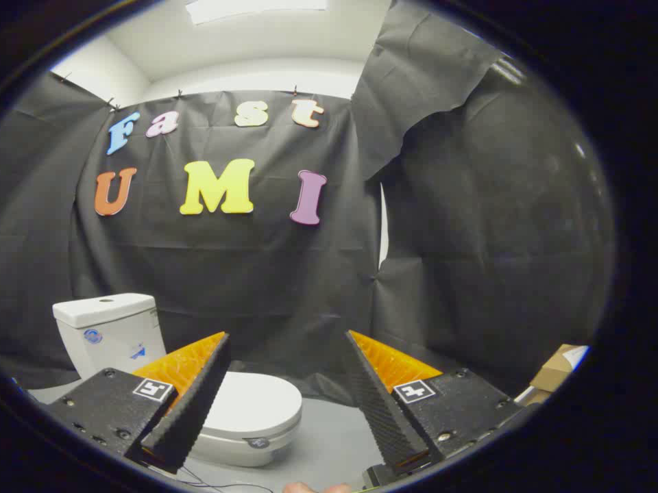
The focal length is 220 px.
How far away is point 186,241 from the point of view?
98.8 cm

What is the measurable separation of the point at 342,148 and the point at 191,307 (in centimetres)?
135.4

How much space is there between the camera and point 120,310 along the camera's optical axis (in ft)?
1.217

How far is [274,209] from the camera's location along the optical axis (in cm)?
109.4

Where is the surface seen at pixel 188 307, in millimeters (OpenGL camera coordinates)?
(-755, -386, -984)

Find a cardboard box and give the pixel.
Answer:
[557,372]

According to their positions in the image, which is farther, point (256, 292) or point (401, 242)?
point (256, 292)

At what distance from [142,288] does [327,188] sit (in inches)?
49.28

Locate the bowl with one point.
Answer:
(237, 448)

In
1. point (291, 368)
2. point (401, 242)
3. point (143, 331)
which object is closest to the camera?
point (143, 331)

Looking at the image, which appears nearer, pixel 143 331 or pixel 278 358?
pixel 143 331

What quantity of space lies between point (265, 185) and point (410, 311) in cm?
96.1

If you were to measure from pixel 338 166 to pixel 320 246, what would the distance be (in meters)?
0.526

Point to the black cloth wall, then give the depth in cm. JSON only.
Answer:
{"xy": [231, 273], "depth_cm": 105.3}

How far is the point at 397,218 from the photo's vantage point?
2.887ft

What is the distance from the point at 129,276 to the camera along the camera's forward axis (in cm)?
87.4

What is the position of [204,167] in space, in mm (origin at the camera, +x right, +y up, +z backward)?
(-653, 504, -986)

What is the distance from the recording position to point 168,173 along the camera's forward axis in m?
0.930

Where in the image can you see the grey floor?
(326,437)

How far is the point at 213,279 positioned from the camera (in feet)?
3.370

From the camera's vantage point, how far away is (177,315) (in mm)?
966
